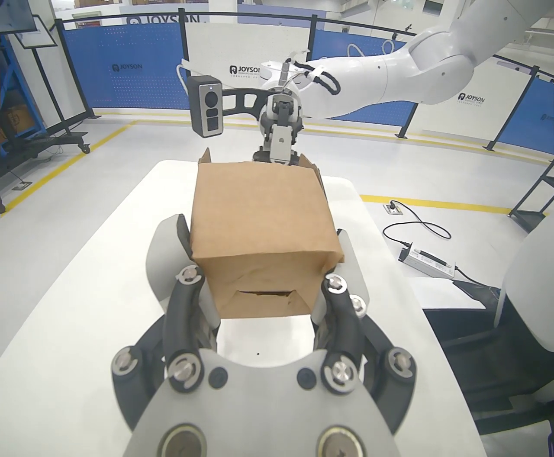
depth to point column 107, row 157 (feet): 6.3
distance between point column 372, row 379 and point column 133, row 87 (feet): 11.8
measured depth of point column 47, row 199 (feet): 4.6
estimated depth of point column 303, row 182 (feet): 0.4
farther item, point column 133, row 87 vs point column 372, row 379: point column 133, row 87
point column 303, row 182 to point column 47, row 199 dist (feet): 6.8
